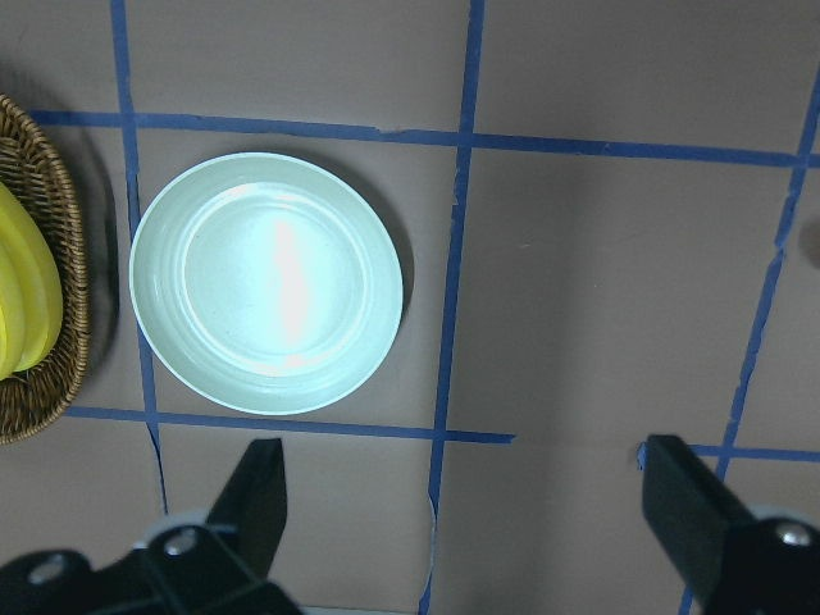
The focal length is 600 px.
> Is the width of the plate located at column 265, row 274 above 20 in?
no
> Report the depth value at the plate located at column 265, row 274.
Looks like 44.4 cm.
